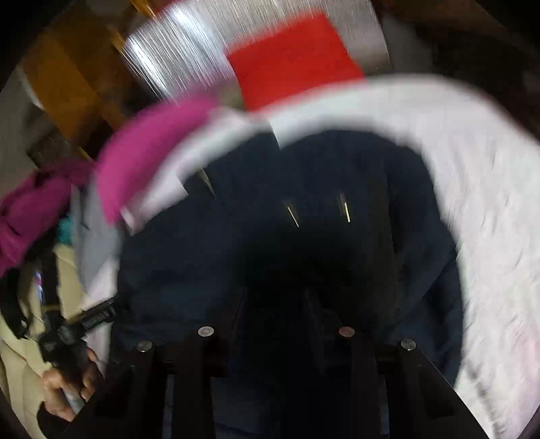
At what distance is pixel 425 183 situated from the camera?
0.139m

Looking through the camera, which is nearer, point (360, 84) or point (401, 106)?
point (401, 106)

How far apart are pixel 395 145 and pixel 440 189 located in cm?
6.9

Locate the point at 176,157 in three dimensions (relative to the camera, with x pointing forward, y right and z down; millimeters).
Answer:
(437, -234, -193)

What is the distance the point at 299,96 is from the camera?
0.463 metres

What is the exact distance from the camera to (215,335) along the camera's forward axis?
77mm

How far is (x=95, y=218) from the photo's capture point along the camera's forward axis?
474mm

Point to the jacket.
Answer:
(337, 253)

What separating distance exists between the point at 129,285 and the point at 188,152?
32.4 centimetres

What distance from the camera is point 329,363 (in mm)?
66

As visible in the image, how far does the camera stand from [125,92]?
1.773 ft

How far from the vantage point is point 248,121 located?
45.6 centimetres

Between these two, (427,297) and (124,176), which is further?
(124,176)

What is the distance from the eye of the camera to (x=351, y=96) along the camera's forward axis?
1.149 ft

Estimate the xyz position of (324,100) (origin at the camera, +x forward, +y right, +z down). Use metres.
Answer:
(0.383, 0.117, -0.309)

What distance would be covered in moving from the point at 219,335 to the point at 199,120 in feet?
1.534

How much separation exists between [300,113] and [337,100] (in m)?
0.089

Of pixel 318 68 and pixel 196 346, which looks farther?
pixel 318 68
